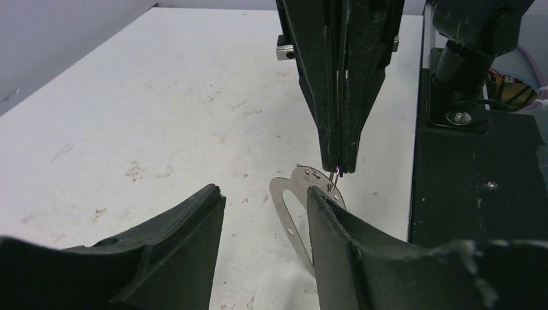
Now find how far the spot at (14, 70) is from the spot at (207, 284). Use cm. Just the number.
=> 69.9
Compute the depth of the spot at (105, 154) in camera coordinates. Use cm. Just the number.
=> 41.3
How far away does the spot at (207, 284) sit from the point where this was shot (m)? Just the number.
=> 0.113
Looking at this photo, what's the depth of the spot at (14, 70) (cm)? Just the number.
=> 55.5
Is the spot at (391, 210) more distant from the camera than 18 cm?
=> Yes
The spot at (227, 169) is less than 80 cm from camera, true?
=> Yes
